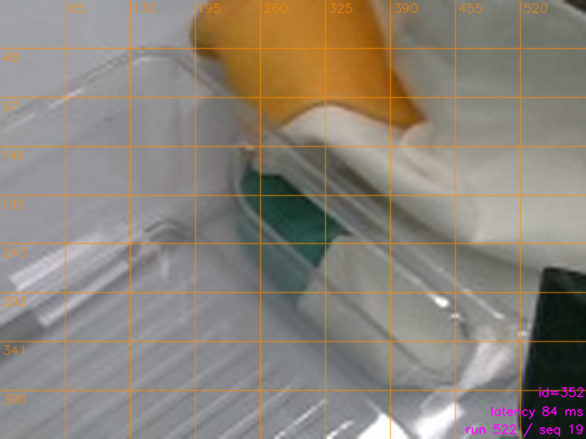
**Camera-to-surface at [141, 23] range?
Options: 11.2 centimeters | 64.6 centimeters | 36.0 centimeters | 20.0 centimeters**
36.0 centimeters

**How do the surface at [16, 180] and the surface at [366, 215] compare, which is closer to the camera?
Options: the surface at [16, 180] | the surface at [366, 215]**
the surface at [366, 215]

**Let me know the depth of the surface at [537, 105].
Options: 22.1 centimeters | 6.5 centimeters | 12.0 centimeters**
22.1 centimeters

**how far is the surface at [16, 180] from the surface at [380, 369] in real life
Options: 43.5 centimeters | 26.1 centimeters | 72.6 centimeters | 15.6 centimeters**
15.6 centimeters

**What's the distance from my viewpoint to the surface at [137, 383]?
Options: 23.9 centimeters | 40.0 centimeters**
23.9 centimeters

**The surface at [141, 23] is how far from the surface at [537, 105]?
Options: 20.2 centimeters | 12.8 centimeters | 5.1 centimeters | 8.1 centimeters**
20.2 centimeters

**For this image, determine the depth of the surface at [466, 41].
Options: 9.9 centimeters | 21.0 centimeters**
21.0 centimeters

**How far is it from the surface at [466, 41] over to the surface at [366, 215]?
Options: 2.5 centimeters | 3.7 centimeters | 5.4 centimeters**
5.4 centimeters

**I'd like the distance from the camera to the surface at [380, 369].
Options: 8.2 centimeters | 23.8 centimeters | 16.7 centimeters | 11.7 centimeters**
23.8 centimeters

